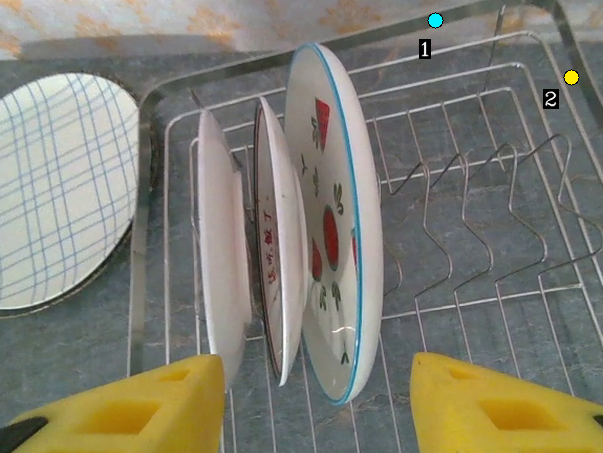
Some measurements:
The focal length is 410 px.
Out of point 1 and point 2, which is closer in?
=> Point 1
